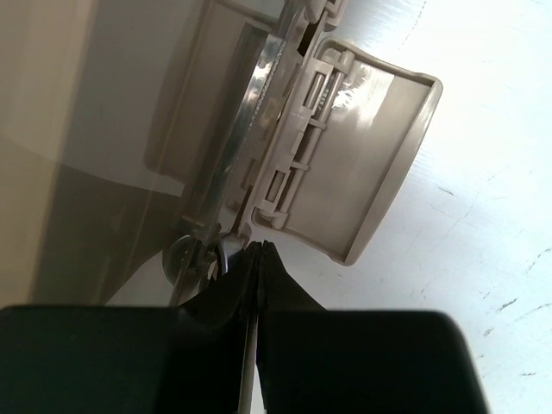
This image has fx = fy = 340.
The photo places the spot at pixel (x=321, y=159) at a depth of 22 cm.
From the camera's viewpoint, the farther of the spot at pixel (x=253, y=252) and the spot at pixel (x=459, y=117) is the spot at pixel (x=459, y=117).
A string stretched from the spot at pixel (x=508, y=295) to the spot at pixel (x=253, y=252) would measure 22 cm.
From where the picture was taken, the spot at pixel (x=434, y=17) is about 21 cm away.
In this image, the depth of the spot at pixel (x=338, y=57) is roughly 21 cm.
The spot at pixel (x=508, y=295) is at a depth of 24 cm.
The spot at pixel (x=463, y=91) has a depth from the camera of 22 cm.
